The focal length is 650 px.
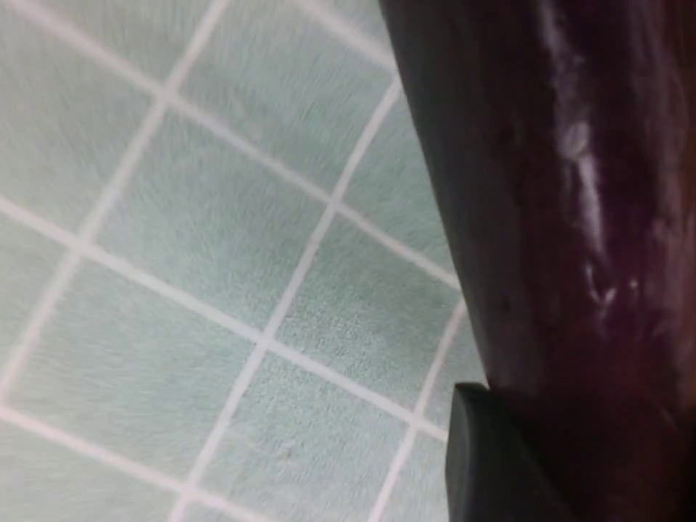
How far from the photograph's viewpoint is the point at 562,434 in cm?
9.6

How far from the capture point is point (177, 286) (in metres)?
0.17

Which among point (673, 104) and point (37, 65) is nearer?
point (673, 104)

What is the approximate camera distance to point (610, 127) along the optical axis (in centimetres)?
7.9

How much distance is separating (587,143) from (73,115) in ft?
0.44

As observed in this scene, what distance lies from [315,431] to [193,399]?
0.118ft

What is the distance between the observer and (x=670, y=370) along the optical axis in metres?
0.09

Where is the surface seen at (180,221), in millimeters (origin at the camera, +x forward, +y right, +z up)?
(175, -45, 11)

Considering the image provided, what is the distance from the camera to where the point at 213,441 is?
0.572 ft

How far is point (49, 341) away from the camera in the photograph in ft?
0.53

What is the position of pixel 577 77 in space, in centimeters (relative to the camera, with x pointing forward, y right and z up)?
(7.7, 2.6, 2.1)

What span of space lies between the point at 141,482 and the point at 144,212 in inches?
2.77

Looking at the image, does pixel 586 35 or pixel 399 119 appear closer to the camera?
pixel 586 35

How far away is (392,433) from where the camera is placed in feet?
0.64

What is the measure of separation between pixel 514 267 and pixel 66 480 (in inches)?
5.06

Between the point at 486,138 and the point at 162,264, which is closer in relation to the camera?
the point at 486,138

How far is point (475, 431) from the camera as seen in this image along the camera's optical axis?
0.329 feet

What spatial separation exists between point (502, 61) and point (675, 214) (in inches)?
1.17

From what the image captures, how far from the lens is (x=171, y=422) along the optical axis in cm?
17.1

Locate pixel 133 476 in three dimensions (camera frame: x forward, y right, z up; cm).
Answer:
(16.7, -5.5, -5.6)

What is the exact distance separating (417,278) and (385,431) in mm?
47
